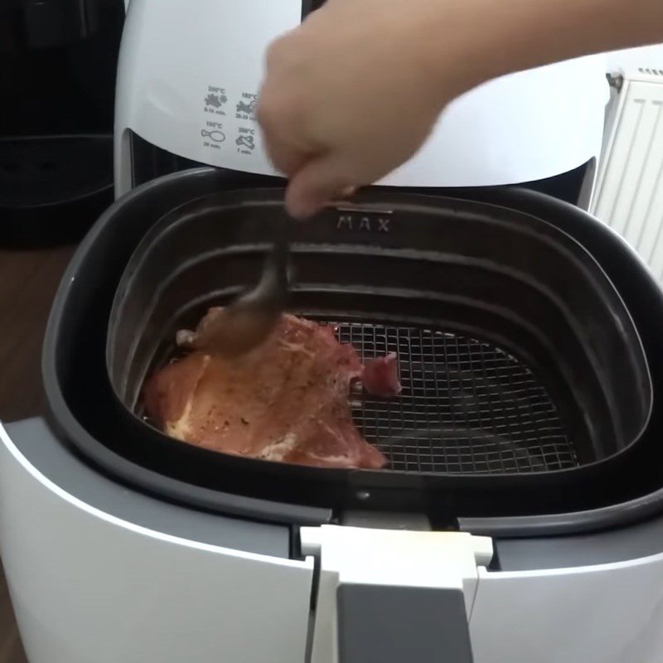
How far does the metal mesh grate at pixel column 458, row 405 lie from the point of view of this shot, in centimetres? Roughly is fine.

58cm

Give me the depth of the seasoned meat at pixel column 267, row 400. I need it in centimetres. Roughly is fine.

56cm

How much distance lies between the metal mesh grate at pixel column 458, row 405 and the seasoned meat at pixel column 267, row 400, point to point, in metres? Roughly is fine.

0.08m

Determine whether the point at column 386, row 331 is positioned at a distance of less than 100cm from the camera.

Yes

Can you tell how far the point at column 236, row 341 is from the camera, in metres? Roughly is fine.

0.56m

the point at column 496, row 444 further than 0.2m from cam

Yes

